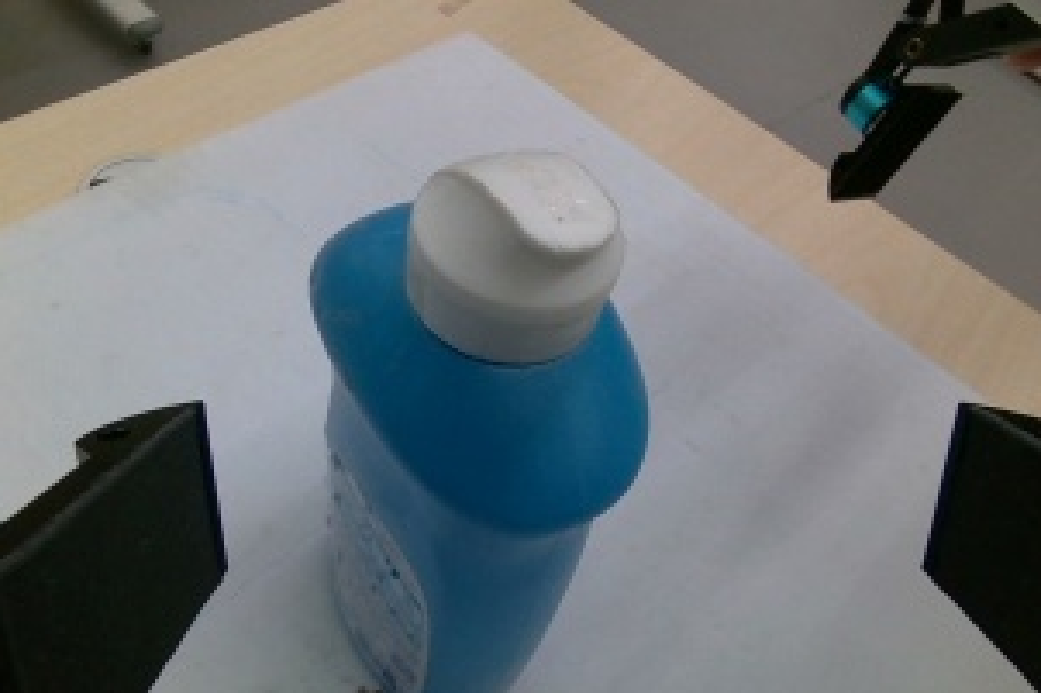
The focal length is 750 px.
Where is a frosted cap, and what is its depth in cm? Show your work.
Location: (515, 263)
Edge pixels: (408, 256), (622, 256)
Size in pixels = 622 - 408 = 214 px
Physical size ≈ 3.1 cm
Depth = focal length · physical size / size in pixels = 750 · 3.1 / 214 = 10.9 cm
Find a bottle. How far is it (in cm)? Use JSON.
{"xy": [487, 405], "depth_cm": 11.8}
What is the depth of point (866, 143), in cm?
23.6
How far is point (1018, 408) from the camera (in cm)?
38.9
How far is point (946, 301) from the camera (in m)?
0.42
